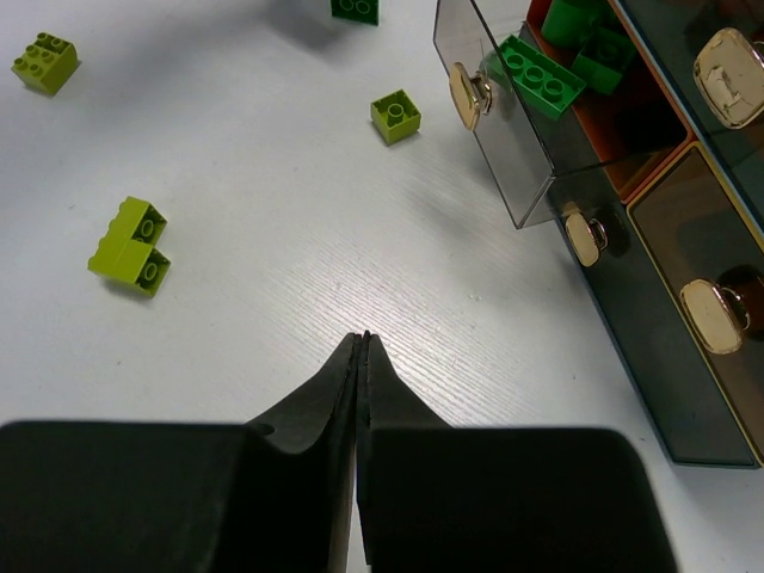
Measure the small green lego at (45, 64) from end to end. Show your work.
Physical size ≈ 5.1 cm
Edges: (29, 85), (65, 41)
Apparent size = √((65 - 29)² + (85 - 41)²) = 57 px
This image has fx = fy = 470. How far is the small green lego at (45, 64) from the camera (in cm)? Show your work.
Distance from the camera = focal length · physical size / apparent size = 470 · 5.1 / 57 = 42.1 cm
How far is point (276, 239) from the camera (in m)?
0.38
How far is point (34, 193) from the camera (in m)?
0.39
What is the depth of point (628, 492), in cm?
3.1
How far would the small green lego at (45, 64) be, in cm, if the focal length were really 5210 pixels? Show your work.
Distance from the camera = focal length · physical size / apparent size = 5210 · 5.1 / 57 = 466.2 cm
